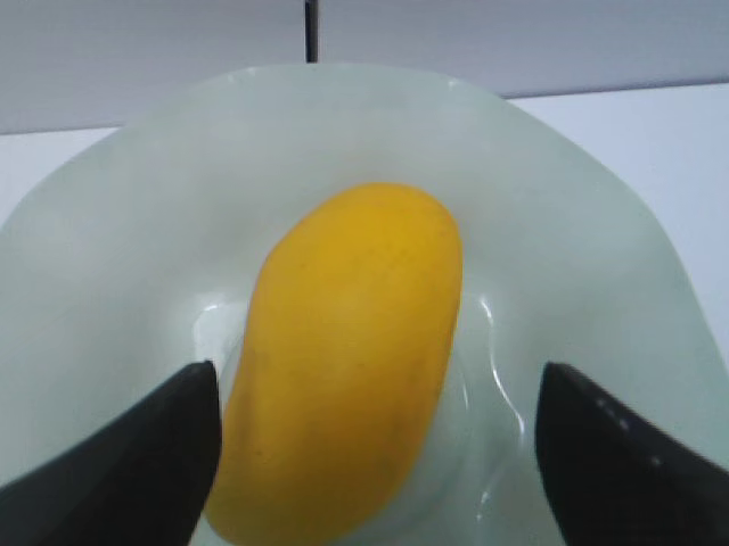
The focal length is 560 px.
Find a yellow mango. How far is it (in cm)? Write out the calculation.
Position in the image: (354, 342)
Endpoints: (243, 347), (439, 393)
Span in the image = sqrt((439 - 243)**2 + (393 - 347)**2) = 201 px
Real span ~ 6.0 cm
Depth = focal length * real span / span in the image = 560 * 6.0 / 201 = 16.7 cm
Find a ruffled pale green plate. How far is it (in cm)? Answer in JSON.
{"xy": [570, 228], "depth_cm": 17.9}
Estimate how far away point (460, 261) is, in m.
0.182
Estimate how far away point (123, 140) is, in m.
0.168
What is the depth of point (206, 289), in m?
0.200
